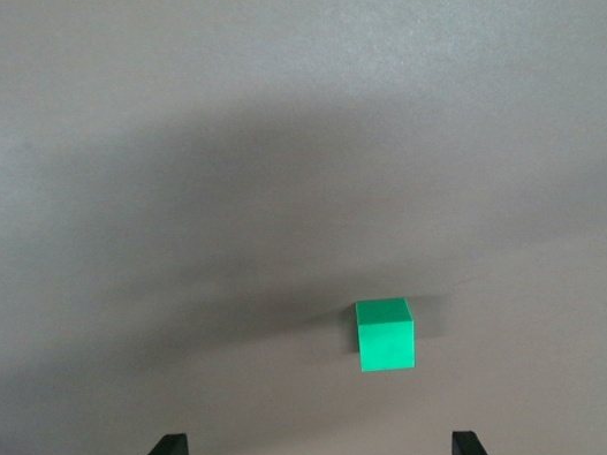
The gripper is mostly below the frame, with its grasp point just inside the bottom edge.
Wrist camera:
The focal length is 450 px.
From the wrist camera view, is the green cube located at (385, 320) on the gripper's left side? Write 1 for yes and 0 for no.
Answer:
0
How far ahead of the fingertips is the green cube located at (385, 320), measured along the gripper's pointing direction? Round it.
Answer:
12 centimetres
